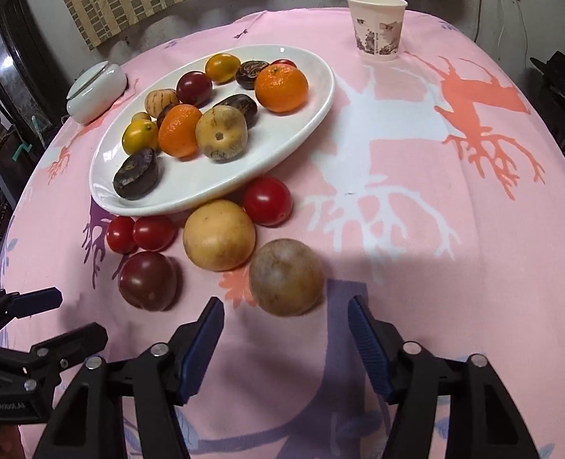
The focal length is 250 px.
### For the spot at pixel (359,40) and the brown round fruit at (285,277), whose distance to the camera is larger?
spot at pixel (359,40)

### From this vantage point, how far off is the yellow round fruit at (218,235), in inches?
5.3

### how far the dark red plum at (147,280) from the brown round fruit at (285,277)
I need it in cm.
8.5

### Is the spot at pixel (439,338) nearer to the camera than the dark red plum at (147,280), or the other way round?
spot at pixel (439,338)

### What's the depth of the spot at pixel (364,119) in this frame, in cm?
18.7

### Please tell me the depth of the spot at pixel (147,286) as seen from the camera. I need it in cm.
12.9

